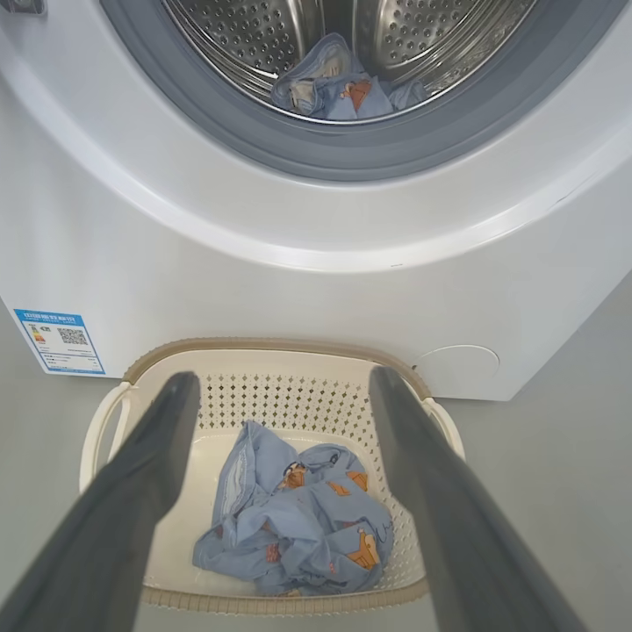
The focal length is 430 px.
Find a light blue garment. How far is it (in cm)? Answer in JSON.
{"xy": [313, 547], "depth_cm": 34.4}
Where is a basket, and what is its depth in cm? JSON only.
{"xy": [278, 383], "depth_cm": 45.7}
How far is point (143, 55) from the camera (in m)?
0.270
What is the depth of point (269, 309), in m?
0.411
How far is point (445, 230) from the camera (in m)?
0.359
